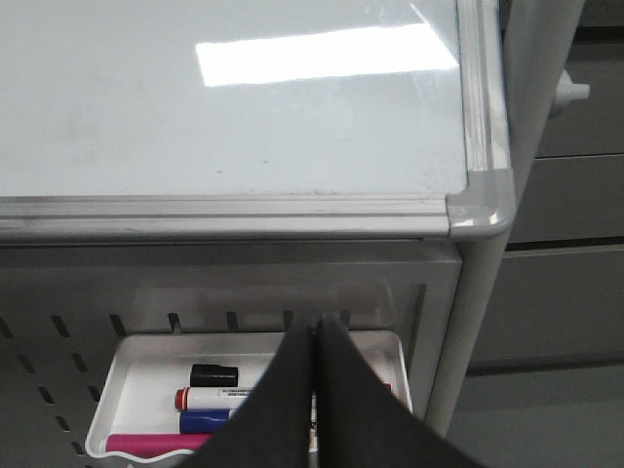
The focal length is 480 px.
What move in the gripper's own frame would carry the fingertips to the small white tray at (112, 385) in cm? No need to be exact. Left by 13 centimeters, down by 14 centimeters and forward by 16 centimeters
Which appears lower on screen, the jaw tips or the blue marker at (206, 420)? The blue marker at (206, 420)
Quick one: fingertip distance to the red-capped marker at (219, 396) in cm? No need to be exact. 23 centimeters
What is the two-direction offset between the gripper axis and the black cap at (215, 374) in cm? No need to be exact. Left by 7 centimeters and down by 15 centimeters
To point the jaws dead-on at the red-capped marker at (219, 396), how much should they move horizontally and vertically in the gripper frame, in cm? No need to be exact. Left by 6 centimeters and down by 15 centimeters
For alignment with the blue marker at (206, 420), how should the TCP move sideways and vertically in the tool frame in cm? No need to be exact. Left by 7 centimeters and down by 16 centimeters
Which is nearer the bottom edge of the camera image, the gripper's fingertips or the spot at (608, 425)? The spot at (608, 425)
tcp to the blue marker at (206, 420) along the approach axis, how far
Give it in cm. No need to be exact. 15 centimeters
